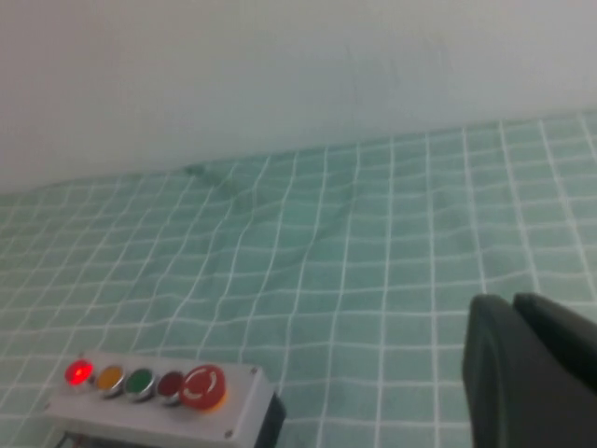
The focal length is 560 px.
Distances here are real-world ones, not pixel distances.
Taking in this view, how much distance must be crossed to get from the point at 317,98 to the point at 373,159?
0.391 ft

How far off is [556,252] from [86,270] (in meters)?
0.590

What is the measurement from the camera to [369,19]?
718mm

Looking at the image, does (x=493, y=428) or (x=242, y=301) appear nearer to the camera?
(x=493, y=428)

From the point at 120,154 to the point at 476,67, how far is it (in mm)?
572

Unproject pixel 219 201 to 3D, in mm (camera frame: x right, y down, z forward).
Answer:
(-104, -43, 818)

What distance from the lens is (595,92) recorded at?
71.9 cm

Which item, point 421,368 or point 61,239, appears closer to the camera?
point 421,368

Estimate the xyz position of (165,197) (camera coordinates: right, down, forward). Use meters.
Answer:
(-0.195, -0.051, 0.875)

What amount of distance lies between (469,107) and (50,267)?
629 millimetres

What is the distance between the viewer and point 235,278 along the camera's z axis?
0.672 m

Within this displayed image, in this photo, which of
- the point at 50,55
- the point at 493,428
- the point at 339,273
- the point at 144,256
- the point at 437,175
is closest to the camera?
the point at 493,428

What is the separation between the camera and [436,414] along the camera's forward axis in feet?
1.515

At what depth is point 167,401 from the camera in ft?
1.511

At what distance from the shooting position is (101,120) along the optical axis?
0.910 metres

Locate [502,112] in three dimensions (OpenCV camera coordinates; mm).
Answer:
(283, -159, 763)

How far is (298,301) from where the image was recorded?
1.990ft

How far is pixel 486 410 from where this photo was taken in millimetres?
103

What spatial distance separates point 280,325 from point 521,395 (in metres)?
0.518

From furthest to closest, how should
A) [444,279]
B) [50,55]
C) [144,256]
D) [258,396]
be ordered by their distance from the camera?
[50,55] > [144,256] > [444,279] > [258,396]

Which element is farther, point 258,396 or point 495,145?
point 495,145

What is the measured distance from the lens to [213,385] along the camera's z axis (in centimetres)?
44.5

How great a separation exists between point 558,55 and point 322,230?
0.362m
